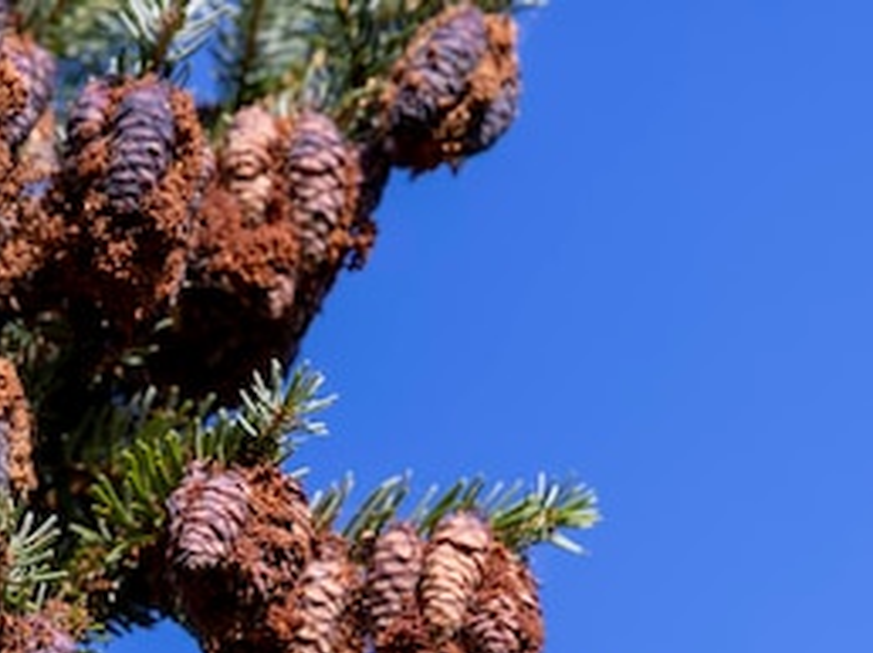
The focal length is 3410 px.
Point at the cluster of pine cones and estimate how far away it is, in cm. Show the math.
Pixel: (340, 600)
Edges: (160, 566), (543, 637)
Apparent size = sqrt((543 - 160)**2 + (637 - 566)**2) = 390 px
Real size ~ 10.8 cm
Distance = focal length * real size / apparent size = 3410 * 10.8 / 390 = 94.4 cm
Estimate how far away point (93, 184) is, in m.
1.006
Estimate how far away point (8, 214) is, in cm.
100.8
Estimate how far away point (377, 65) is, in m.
1.112
